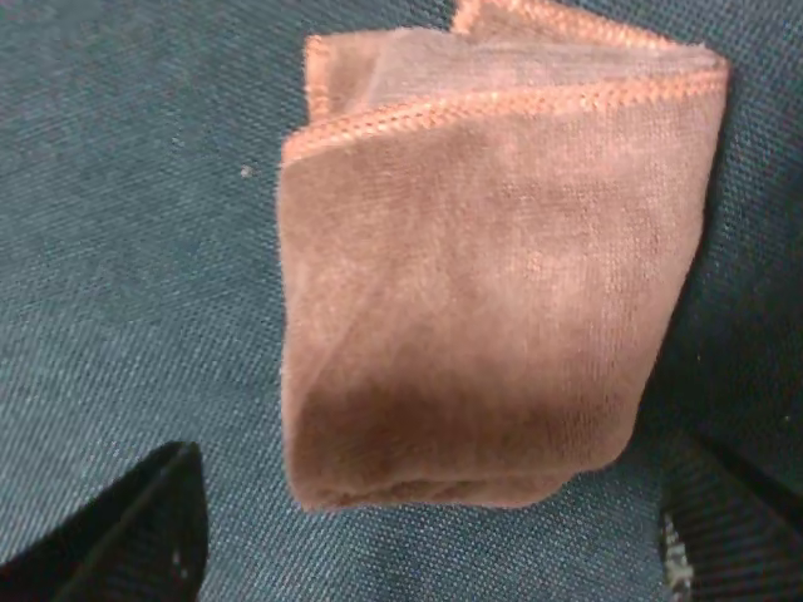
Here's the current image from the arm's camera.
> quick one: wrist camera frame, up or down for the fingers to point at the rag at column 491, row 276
Up
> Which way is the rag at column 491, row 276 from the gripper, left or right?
Right
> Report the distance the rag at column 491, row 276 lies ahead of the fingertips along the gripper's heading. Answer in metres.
Roughly 0.044m
